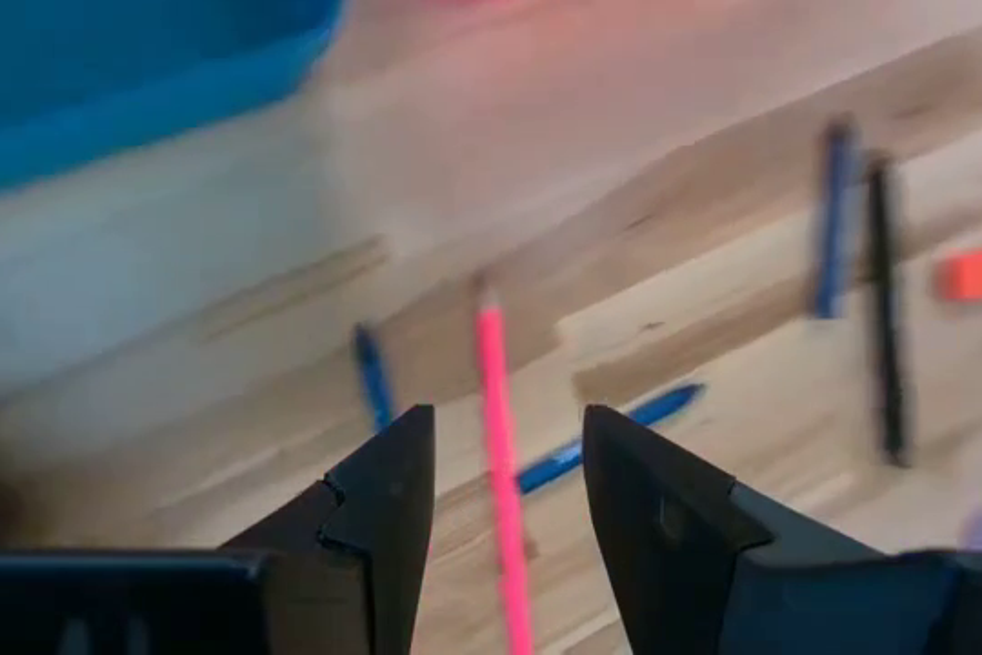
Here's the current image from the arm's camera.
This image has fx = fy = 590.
If the pink pencil at (491, 348) had to go to where the black stick at (881, 190) is, what would the move be in the camera's left/right, up/down and forward/back directions? In inches, please. Positive means right and up and forward. [6.9, 2.7, 1.5]
Moving the black stick at (881, 190) horizontally to reach the blue stick at (561, 463): right or left? left
gripper goes 2 in forward, fingertips short of the blue stick at (561, 463)? Answer yes or no. yes
Based on this camera view, which vertical direction (down or up) increases the gripper's clearance from the blue stick at (561, 463)? up
